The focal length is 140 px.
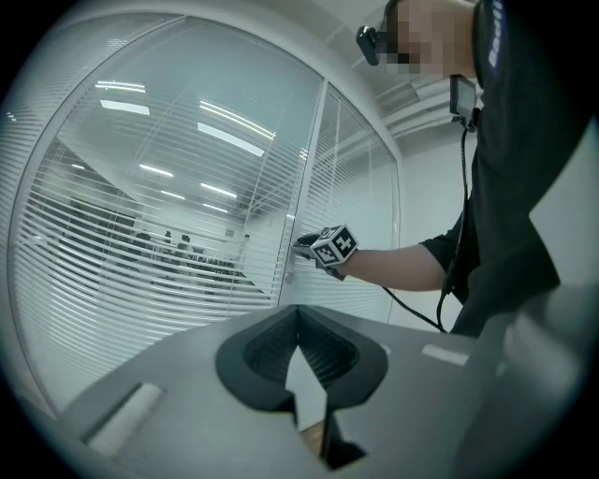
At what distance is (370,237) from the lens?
0.77 meters

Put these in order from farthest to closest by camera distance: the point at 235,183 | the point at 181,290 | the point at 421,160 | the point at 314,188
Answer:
the point at 421,160 > the point at 314,188 > the point at 235,183 > the point at 181,290

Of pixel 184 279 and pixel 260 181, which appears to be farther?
pixel 260 181

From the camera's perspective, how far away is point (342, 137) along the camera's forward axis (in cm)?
69.9

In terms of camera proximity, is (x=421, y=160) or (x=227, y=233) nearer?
(x=227, y=233)

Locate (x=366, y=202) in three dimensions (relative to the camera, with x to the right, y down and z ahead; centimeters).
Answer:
(39.5, -20.1, 76.9)

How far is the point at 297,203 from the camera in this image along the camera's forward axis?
0.51 m

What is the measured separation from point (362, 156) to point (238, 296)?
100.5 centimetres

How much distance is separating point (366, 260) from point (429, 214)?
118.6 cm

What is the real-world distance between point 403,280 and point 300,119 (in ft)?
2.36

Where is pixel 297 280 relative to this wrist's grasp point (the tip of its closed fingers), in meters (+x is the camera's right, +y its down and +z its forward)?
(-0.014, 0.100, 0.376)

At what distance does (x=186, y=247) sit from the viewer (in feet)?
1.06

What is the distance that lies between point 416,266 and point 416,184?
1348 mm

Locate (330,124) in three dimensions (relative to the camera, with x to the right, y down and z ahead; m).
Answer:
(0.177, -0.621, 0.654)

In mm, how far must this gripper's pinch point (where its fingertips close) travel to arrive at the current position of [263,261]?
347

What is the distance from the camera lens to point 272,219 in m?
0.46

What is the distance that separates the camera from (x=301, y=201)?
1.679 ft

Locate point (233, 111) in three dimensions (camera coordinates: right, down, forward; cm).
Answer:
(-23.1, -44.2, 37.5)

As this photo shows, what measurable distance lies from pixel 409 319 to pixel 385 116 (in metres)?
1.94

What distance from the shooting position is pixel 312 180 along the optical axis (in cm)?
55.4

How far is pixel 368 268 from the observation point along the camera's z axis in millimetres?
295

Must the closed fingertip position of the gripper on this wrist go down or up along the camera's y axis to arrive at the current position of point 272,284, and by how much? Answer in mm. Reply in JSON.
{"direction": "down", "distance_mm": 103}

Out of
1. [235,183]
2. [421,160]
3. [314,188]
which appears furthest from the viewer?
[421,160]

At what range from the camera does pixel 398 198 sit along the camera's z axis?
103.5 centimetres

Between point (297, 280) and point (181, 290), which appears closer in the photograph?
point (181, 290)

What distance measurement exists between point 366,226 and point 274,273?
0.58 metres

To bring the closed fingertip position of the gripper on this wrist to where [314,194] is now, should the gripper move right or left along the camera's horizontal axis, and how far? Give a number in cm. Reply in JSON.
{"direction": "right", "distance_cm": 5.7}
